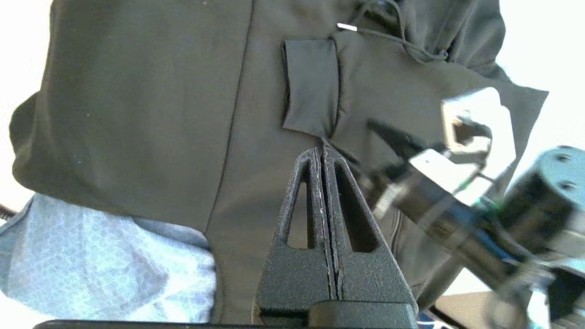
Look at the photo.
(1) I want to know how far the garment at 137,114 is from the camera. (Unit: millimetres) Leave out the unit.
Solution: 228
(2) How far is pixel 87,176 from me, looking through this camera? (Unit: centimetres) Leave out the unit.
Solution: 23.1
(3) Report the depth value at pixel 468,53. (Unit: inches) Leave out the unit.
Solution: 15.9
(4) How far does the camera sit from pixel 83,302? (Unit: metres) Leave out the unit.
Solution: 0.260
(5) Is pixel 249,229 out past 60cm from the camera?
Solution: No
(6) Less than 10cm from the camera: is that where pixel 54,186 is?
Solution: No
